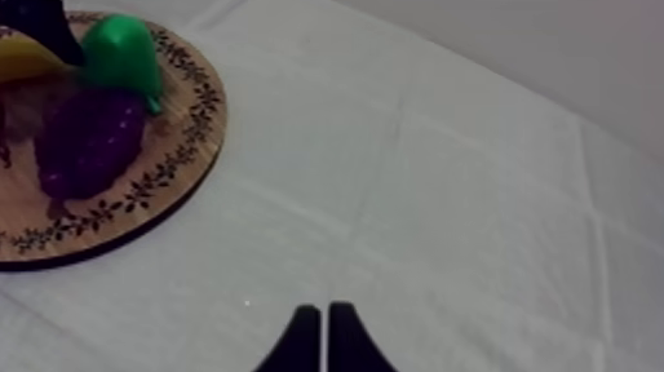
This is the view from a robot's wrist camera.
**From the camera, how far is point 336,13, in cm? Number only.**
58.9

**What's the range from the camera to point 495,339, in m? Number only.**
0.312

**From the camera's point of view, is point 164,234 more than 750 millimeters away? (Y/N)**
N

